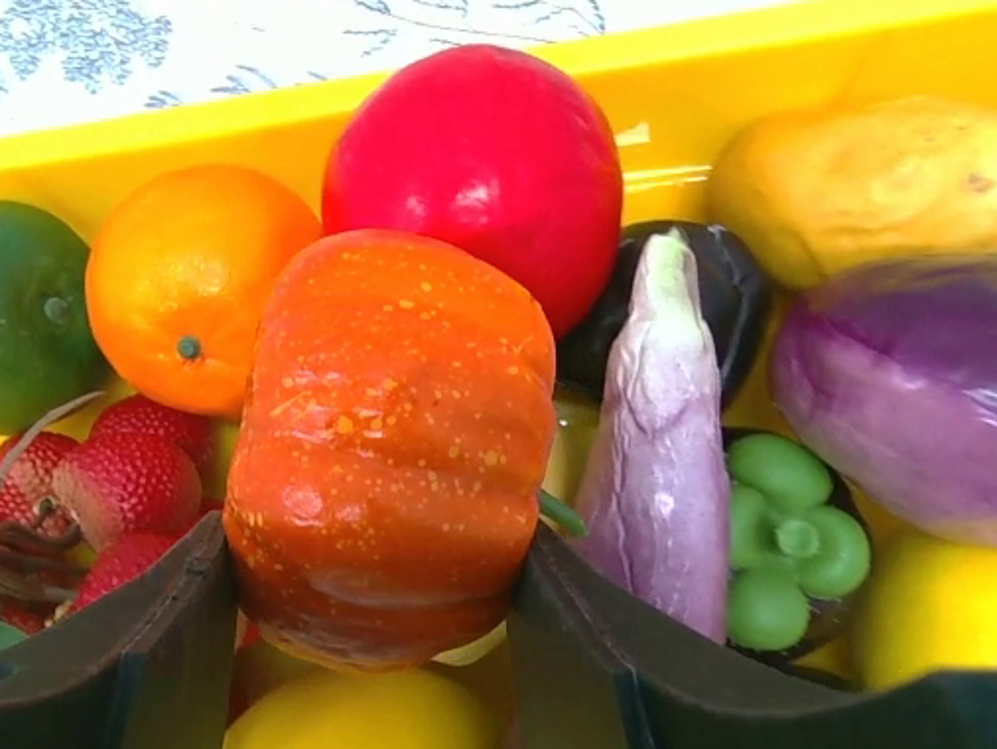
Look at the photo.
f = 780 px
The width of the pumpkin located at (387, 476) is 4.9 cm.
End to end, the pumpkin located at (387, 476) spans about 7.4 cm.
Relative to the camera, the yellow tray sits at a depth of 21.2 cm.
